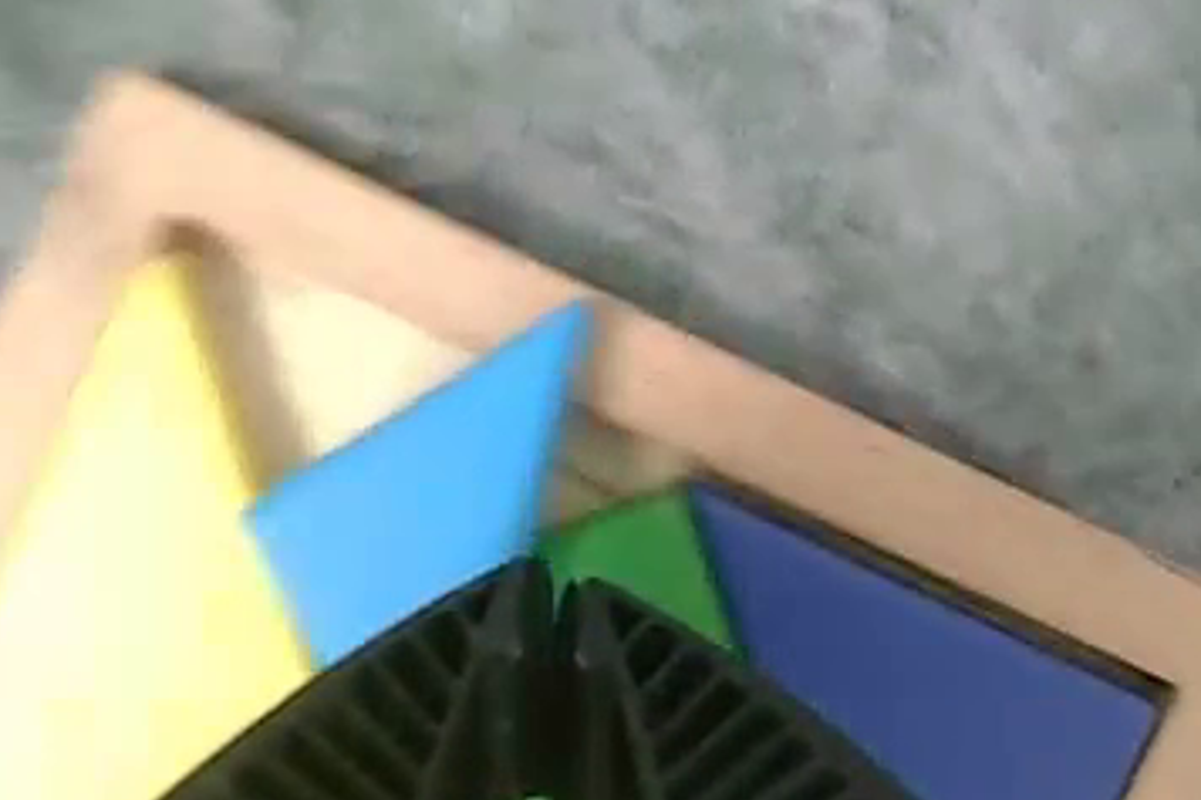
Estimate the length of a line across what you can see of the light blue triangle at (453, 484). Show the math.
Real size ≈ 3.1 cm
Opposite edges: (280, 594), (570, 410)
Size in the image = √((570 - 280)² + (594 - 410)²) = 343 px
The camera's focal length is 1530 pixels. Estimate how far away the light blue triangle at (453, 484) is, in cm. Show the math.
Depth = focal length × real size / size in the image = 1530 × 3.1 / 343 = 13.8 cm
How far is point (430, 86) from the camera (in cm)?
14.6
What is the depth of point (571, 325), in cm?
13.9
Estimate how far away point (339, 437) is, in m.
0.147
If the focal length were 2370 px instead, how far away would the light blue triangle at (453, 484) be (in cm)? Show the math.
Depth = focal length × real size / size in the image = 2370 × 3.1 / 343 = 21.4 cm
